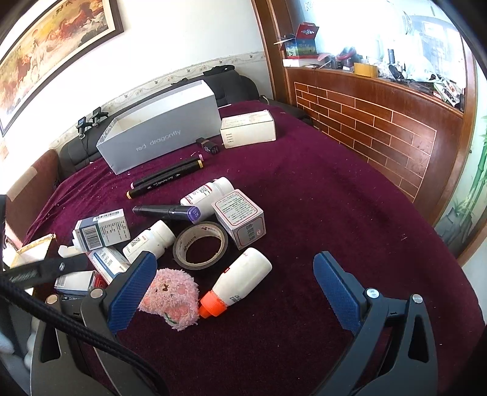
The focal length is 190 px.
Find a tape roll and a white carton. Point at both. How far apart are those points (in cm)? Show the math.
Tape roll: at (201, 245), depth: about 19.4 cm
White carton: at (248, 128), depth: about 32.0 cm
Difference in the image plane: about 18.7 cm
Depth difference = 32.0 - 19.4 = 12.6 cm
Distance = sqrt(difference in the image plane^2 + depth difference^2) = sqrt(18.7^2 + 12.6^2) = 22.5 cm
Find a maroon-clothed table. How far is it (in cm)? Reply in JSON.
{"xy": [335, 198], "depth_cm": 19.8}
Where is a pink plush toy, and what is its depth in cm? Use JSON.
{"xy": [172, 297], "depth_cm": 12.5}
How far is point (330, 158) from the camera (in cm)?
25.2
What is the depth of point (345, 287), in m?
0.068
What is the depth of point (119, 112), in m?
1.171
